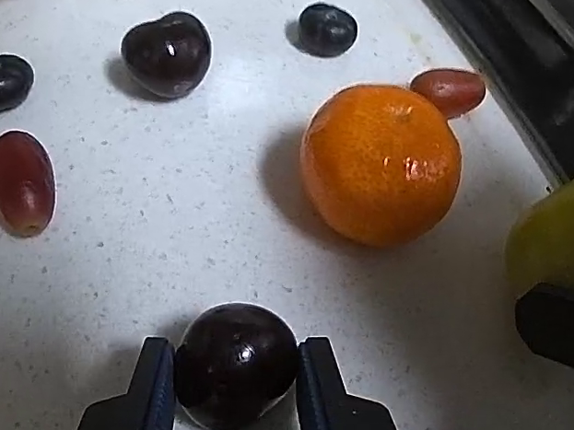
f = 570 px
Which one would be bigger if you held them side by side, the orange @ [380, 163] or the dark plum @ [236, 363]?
The orange.
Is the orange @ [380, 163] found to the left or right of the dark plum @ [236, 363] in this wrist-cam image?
Right.
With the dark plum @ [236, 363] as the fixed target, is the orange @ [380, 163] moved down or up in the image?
Down.
